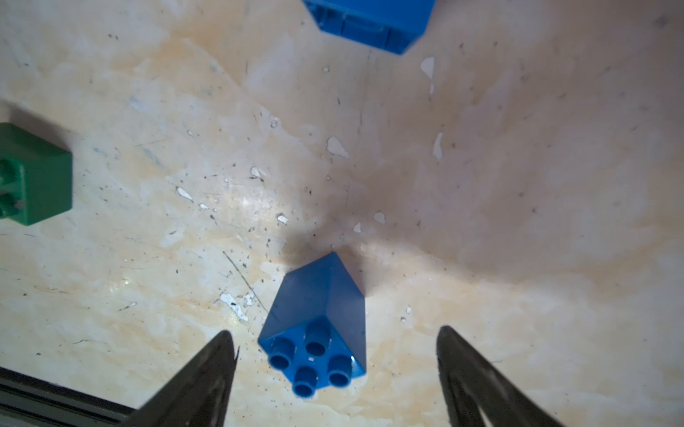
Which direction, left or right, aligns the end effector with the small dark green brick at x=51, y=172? left
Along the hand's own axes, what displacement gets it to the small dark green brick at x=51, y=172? left 0.133 m, up 0.051 m and forward 0.042 m
